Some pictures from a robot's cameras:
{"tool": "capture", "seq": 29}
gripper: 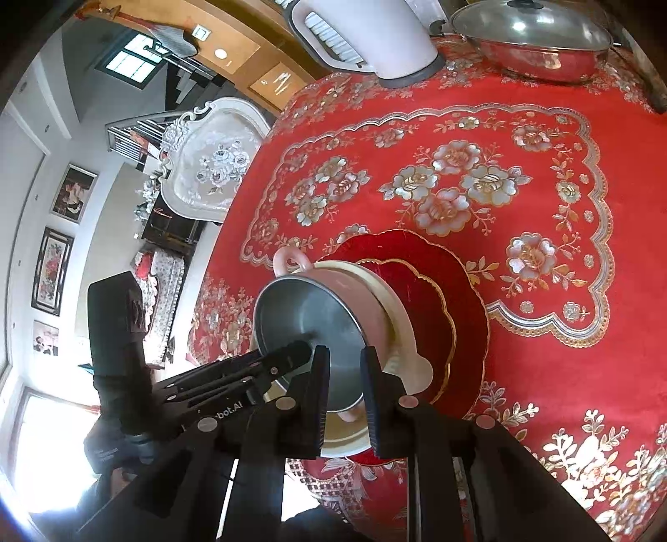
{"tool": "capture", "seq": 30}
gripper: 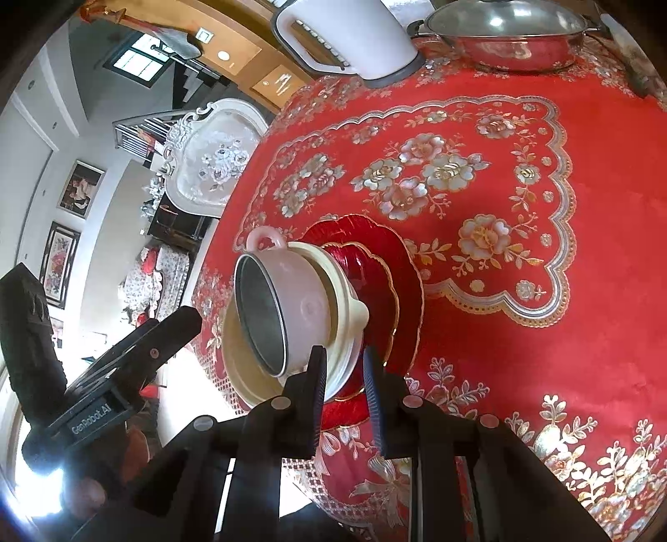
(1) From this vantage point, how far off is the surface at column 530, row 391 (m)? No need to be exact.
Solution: 0.14
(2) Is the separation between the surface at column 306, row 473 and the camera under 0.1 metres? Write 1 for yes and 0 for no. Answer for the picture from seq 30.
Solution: 0
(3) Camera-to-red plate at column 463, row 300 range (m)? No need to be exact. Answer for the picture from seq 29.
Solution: 0.17
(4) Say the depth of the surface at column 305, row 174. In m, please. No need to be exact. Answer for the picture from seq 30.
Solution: 0.41
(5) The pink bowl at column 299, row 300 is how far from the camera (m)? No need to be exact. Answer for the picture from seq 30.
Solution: 0.16
